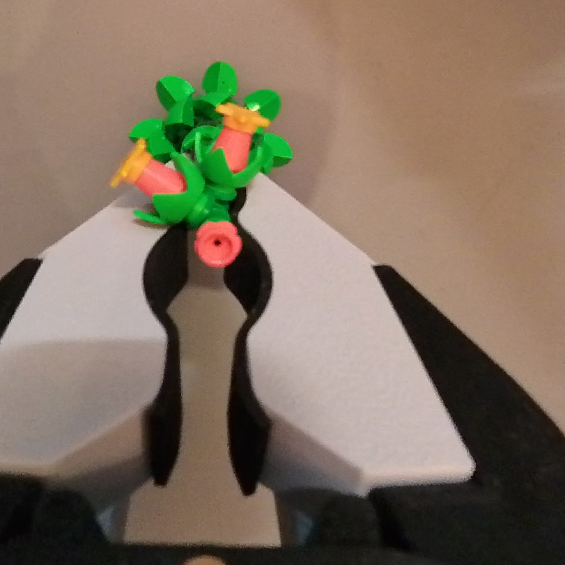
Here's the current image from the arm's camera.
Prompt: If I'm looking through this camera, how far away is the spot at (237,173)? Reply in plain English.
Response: Looks like 0.108 m.

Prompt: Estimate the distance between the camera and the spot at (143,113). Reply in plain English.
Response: I'd say 0.183 m.

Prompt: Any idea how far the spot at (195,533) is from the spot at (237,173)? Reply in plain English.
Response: Around 0.212 m.

